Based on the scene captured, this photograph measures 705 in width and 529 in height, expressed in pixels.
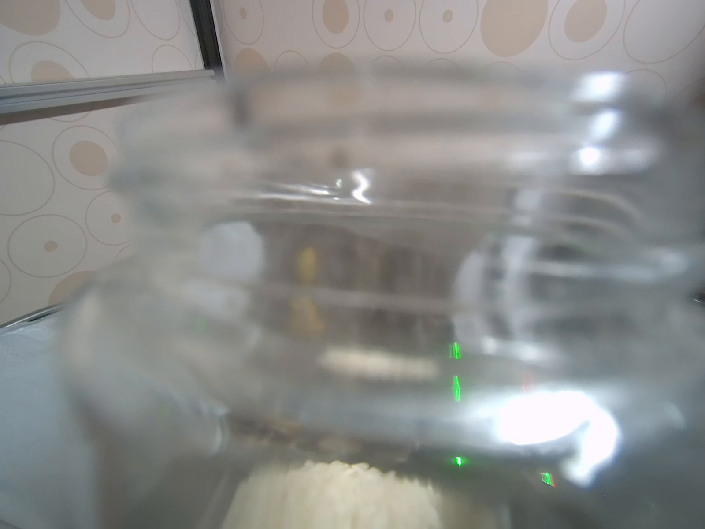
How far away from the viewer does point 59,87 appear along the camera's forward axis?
1.630ft

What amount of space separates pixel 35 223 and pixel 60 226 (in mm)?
34

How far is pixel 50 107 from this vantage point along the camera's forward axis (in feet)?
1.695

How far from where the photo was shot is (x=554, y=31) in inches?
18.94

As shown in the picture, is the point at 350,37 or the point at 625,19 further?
the point at 350,37

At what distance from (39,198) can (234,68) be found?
0.471 m

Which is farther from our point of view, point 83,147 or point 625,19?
point 83,147

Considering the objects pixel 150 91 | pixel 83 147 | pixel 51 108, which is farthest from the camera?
pixel 150 91

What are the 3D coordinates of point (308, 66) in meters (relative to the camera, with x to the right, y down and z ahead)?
(-0.096, -0.416, 0.669)

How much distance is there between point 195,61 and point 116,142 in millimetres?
263

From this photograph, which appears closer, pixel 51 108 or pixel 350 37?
pixel 51 108

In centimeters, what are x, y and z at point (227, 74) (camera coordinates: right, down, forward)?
(-30.8, -44.5, 76.4)

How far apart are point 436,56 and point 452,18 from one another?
0.060 m

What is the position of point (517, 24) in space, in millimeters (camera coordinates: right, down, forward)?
(292, -397, 496)

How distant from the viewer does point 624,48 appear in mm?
457

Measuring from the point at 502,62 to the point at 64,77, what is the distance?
756 millimetres

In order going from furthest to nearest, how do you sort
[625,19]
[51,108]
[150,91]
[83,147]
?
[150,91] > [83,147] > [51,108] > [625,19]

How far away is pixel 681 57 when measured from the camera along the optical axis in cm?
43.6

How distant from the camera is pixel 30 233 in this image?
1.743 feet

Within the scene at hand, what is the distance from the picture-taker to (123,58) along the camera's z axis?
59.2 centimetres

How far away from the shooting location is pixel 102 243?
629 mm

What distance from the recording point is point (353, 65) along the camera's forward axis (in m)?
0.635

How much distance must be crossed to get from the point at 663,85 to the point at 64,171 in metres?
1.039
